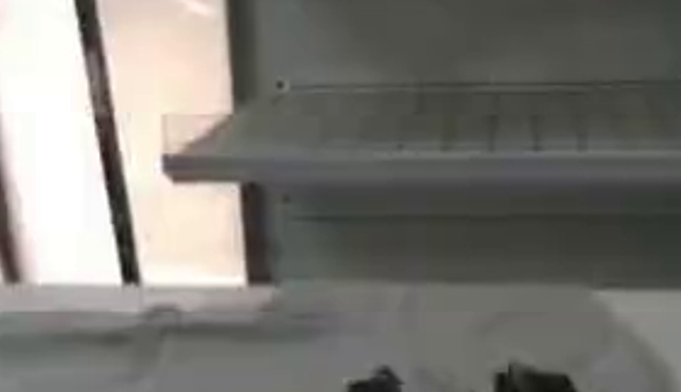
- What's the depth of the point at x=229, y=140 in this frame?
[1] 592.3cm
[2] 197.3cm
[3] 341.8cm
[4] 113.8cm
- 4
- I want to know how far the point at x=351, y=45 is from the camera.
[1] 42.2cm
[2] 75.7cm
[3] 135.8cm
- 3
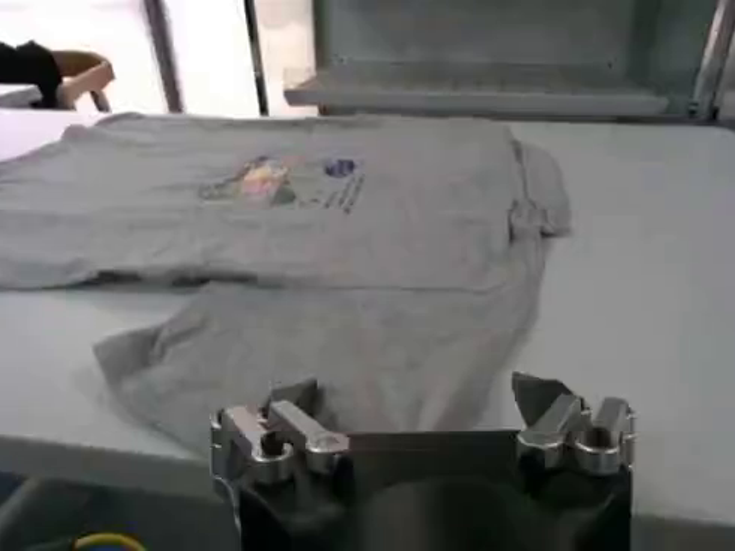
- What's the depth of the point at x=675, y=259 in this frame?
[1] 16.9cm
[2] 32.5cm
- 2
- I want to know how far the point at x=461, y=96 is from the camera.
[1] 116.7cm
[2] 185.6cm
[3] 295.4cm
- 1
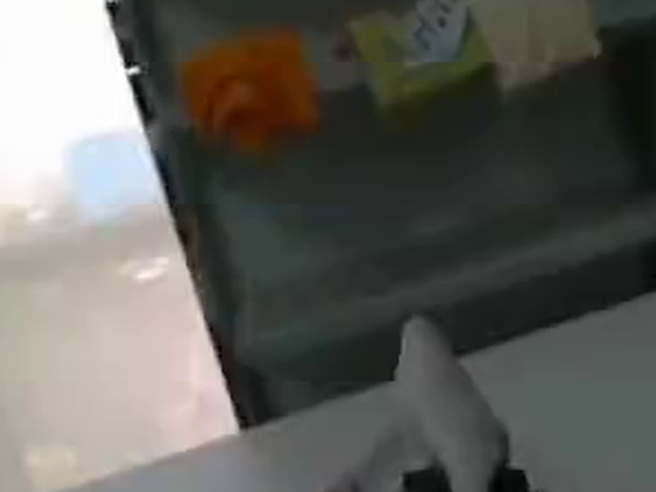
- What's the depth of the point at x=544, y=38 in this frame?
[1] 168.2cm
[2] 76.9cm
[3] 113.7cm
- 3
- I want to know how far the point at x=269, y=63 is from the camera.
[1] 108.7cm
[2] 56.7cm
[3] 208.4cm
[4] 29.6cm
- 1
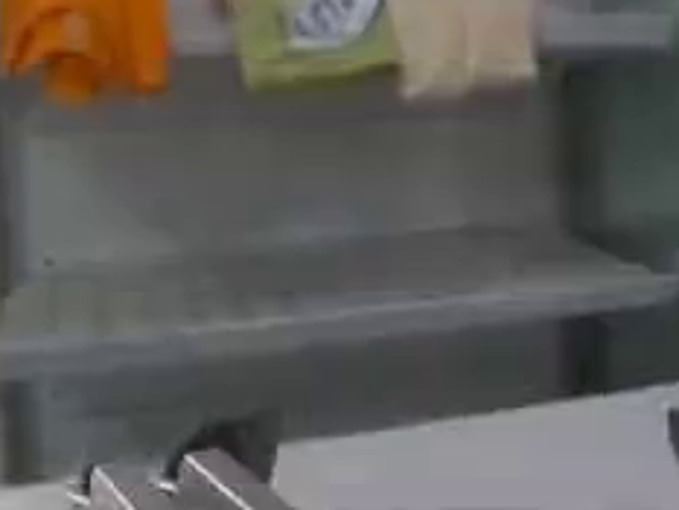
- What's the depth of the point at x=170, y=284 in this frame?
[1] 136.9cm
[2] 283.6cm
- 1
- I want to know how far the point at x=115, y=234 is from the camera.
[1] 414.1cm
[2] 248.9cm
[3] 688.8cm
[4] 149.7cm
- 4
